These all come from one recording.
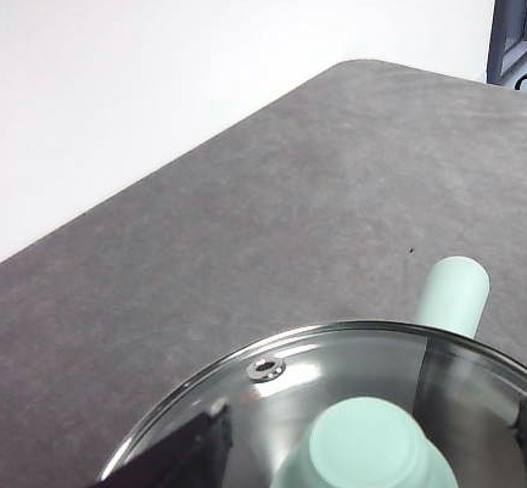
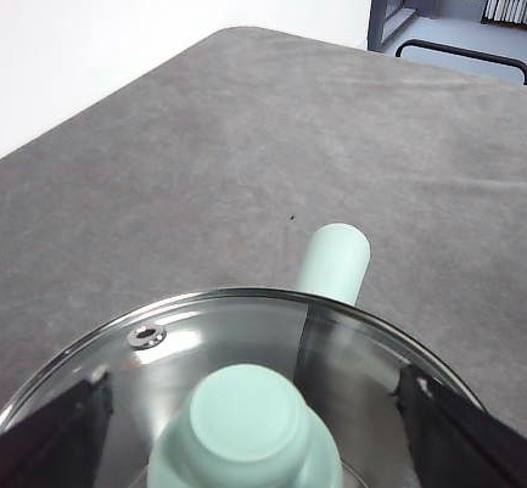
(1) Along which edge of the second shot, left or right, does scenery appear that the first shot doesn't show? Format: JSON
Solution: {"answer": "right"}
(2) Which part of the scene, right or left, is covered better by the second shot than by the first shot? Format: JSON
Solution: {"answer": "right"}
